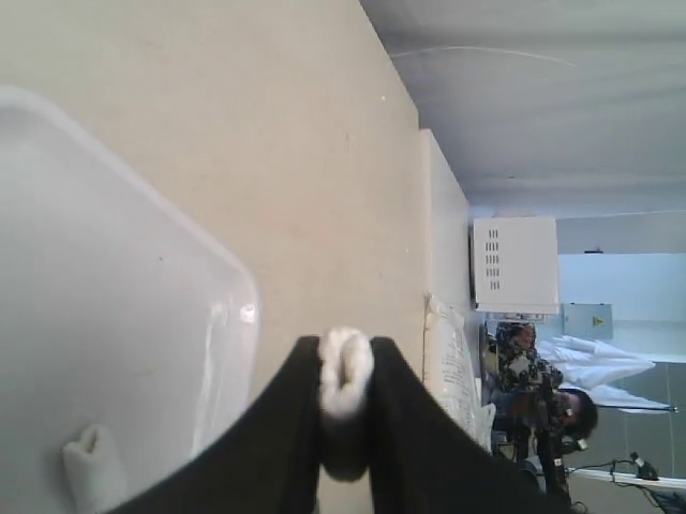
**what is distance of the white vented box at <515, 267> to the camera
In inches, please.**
About 62.4 inches.

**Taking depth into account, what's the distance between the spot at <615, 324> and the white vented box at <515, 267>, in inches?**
About 140.0 inches.

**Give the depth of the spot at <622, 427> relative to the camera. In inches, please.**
About 153.0 inches.

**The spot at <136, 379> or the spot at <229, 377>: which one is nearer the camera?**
The spot at <136, 379>.

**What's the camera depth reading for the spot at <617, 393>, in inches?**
About 146.0 inches.

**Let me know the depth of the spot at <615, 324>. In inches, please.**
About 179.4 inches.

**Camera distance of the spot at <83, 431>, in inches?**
About 7.7 inches.

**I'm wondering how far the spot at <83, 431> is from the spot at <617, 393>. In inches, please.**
About 164.7 inches.

